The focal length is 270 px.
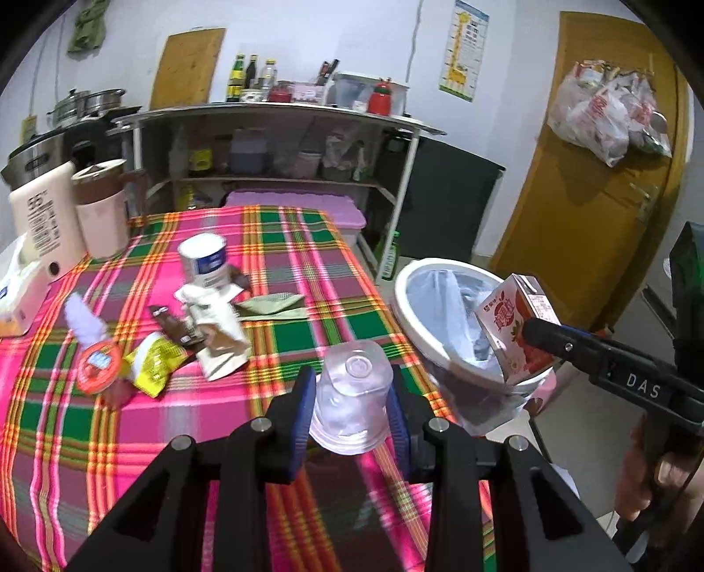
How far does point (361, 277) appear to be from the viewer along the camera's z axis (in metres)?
0.340

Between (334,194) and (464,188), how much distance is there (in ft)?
2.294

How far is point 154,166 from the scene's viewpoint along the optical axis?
793 mm

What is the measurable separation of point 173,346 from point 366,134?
1.285m

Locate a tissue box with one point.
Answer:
[18, 295]

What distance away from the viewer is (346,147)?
103.6cm

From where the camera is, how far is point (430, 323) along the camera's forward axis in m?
0.433

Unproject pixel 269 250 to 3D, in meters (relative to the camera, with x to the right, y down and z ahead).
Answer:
(-0.106, -0.070, 0.353)

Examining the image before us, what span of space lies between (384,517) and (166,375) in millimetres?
191

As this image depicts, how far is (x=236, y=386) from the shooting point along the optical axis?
19.4 centimetres

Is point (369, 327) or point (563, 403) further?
point (563, 403)

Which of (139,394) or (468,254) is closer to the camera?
(139,394)

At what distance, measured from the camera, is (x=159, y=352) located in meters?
0.170

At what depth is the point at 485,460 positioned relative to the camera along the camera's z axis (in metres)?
0.062

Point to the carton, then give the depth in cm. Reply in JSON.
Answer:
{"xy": [513, 321], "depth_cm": 16.9}

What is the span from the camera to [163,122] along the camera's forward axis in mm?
765

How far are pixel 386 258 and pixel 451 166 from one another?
2.063 feet

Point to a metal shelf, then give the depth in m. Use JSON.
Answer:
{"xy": [273, 145], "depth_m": 1.079}

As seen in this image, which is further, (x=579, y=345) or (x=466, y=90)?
(x=466, y=90)

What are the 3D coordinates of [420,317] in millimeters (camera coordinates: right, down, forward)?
(113, 23, 414)

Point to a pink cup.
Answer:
(101,211)

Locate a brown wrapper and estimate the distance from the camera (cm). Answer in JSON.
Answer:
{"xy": [170, 324], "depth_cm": 20.5}

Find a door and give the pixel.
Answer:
[607, 176]
